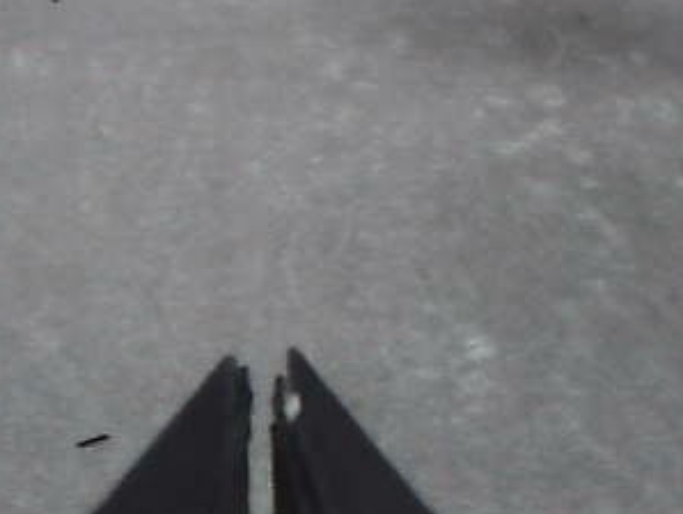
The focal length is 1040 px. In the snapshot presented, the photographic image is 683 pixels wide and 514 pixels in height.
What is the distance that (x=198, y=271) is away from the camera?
1.018 feet

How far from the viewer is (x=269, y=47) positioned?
424 mm

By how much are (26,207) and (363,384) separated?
124 millimetres

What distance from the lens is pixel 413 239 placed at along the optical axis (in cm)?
33.4

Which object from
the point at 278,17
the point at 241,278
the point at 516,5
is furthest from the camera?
the point at 516,5

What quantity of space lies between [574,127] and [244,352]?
177mm

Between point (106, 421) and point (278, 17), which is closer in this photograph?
point (106, 421)

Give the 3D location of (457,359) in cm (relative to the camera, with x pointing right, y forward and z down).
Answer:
(3.1, 29.5, 2.8)

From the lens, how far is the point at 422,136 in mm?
382

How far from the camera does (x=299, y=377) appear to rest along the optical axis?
0.400 ft

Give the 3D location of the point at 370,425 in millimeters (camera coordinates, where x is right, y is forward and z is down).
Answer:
(7, 273, 42)

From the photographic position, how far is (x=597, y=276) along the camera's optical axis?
0.330 metres

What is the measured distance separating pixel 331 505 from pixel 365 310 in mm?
212

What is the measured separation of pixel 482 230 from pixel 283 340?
0.281 ft

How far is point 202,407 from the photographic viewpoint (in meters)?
0.113

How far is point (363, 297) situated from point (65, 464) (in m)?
0.100

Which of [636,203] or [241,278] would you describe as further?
[636,203]

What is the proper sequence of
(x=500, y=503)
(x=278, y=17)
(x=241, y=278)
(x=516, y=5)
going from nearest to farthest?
1. (x=500, y=503)
2. (x=241, y=278)
3. (x=278, y=17)
4. (x=516, y=5)

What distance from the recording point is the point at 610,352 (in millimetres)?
304

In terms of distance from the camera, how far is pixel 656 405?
0.291m

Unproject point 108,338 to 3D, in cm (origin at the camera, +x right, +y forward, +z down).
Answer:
(-6.4, 28.5, 2.2)

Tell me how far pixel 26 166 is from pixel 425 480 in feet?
0.560
